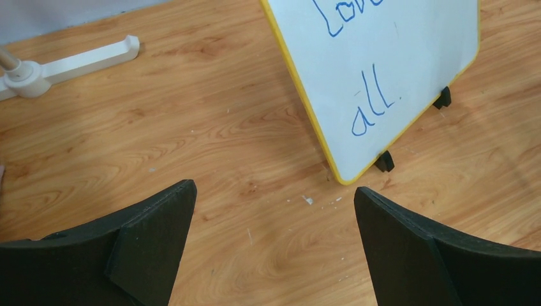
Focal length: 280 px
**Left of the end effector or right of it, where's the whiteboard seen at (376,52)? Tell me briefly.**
Right, as far as I can tell.

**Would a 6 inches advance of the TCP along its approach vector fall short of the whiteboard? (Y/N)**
Y

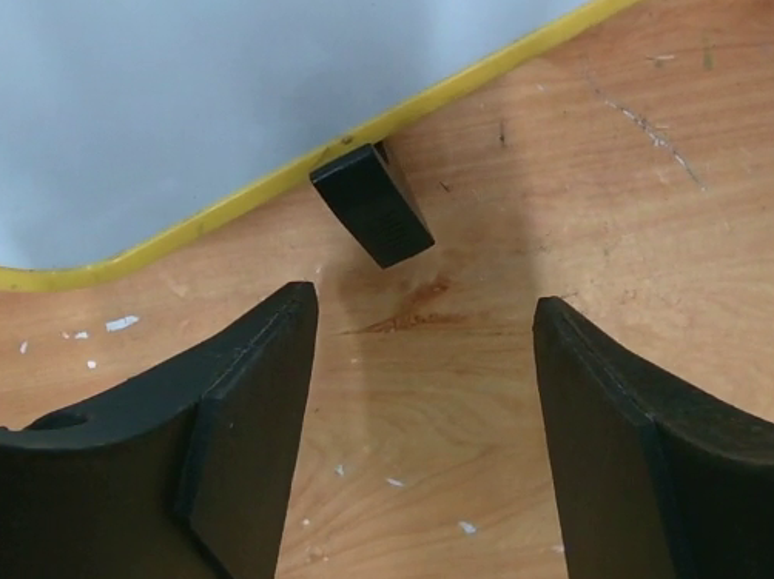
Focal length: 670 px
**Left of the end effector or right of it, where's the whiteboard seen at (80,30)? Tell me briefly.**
Left, as far as I can tell.

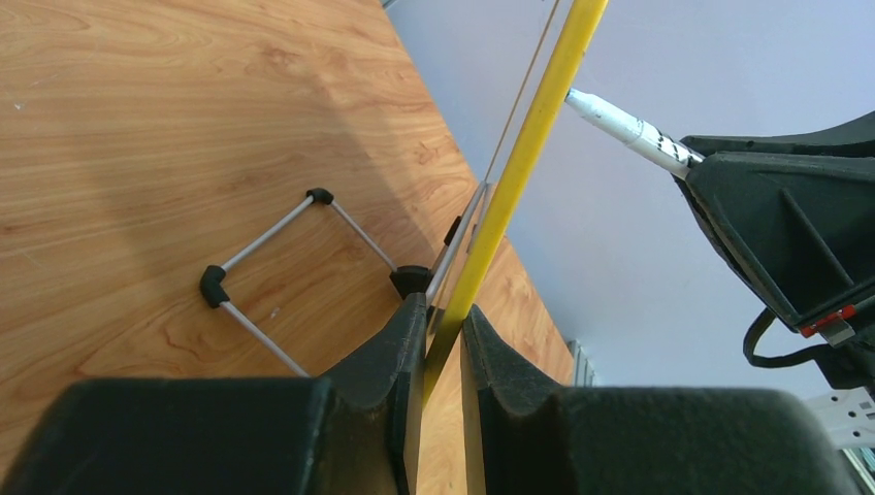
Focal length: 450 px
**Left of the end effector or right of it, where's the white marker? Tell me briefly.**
Right, as far as I can tell.

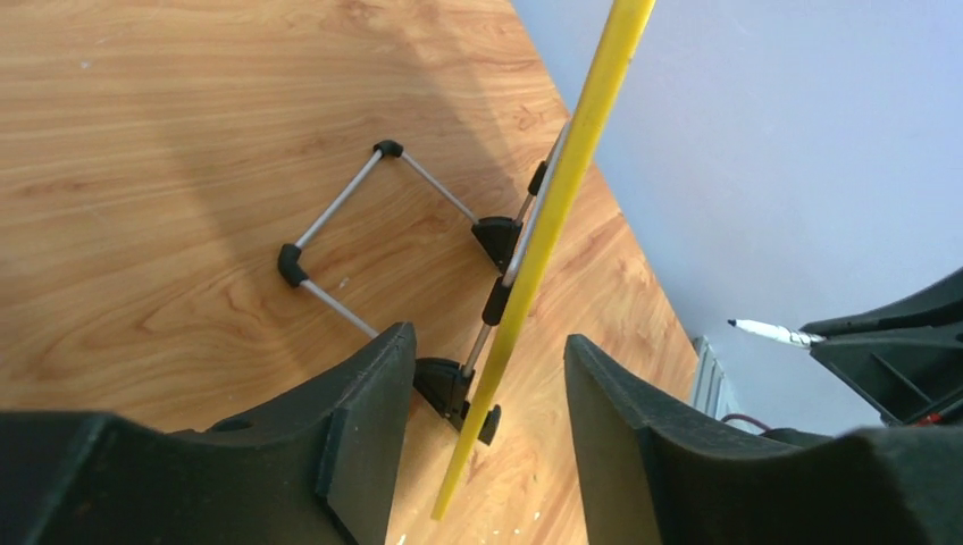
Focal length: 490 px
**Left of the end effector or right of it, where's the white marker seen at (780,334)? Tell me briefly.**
Right, as far as I can tell.

